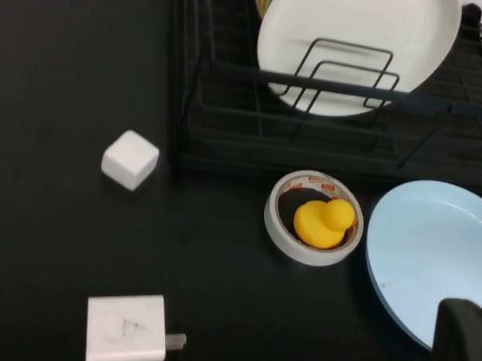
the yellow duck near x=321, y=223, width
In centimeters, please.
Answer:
5.5 cm
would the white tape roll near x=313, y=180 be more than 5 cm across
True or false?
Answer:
True
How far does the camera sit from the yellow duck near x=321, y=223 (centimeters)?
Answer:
49.7 cm
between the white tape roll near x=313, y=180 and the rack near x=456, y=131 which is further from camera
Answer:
The rack
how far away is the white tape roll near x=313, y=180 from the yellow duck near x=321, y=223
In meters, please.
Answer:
0.060 m
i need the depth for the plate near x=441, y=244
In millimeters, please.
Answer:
555 mm
